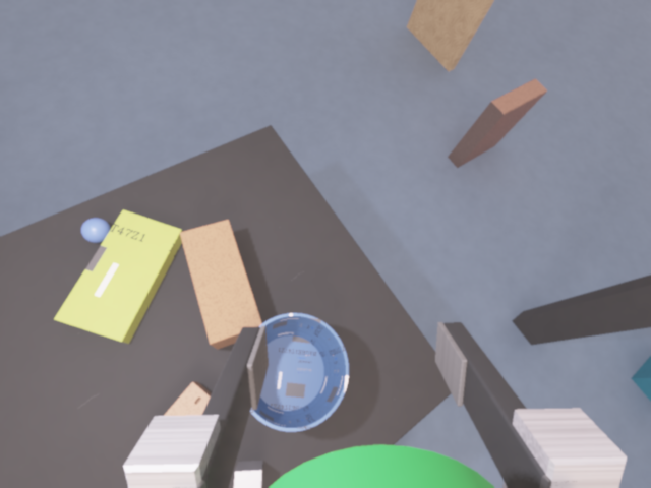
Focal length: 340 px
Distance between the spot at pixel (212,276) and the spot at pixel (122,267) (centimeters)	15.2 cm
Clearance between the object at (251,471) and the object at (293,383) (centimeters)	5.4 cm
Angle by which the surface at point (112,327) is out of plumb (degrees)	90 deg
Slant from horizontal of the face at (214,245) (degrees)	0 deg
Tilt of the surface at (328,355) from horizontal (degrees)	81 deg
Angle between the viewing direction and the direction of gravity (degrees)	24 deg
